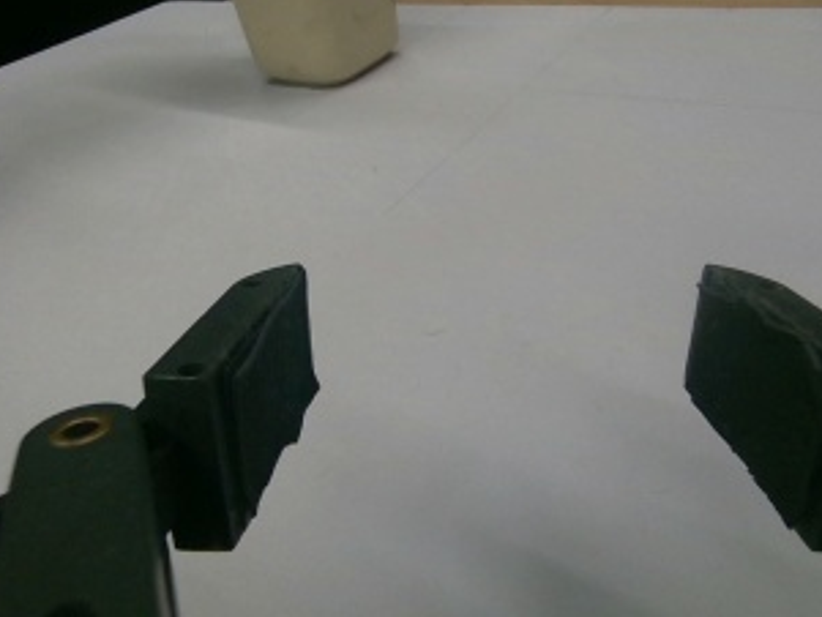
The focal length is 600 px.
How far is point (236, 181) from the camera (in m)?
0.29
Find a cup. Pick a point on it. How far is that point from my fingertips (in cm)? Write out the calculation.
Where the fingertips would meet: pixel (499, 323), depth ~ 11.2 cm
Cup: pixel (315, 17), depth ~ 34.1 cm
Ahead = object depth - fingertip depth = 34.1 - 11.2 = 22.9 cm
Right of the fingertips ~ -8.8 cm
Down from the fingertips ~ -16.3 cm
Total distance = sqrt(ahead**2 + right**2 + down**2) = sqrt(22.9**2 + (-8.8)**2 + (-16.3)**2) = 29.5 cm
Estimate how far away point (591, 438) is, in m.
0.15
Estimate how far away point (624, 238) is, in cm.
21.3
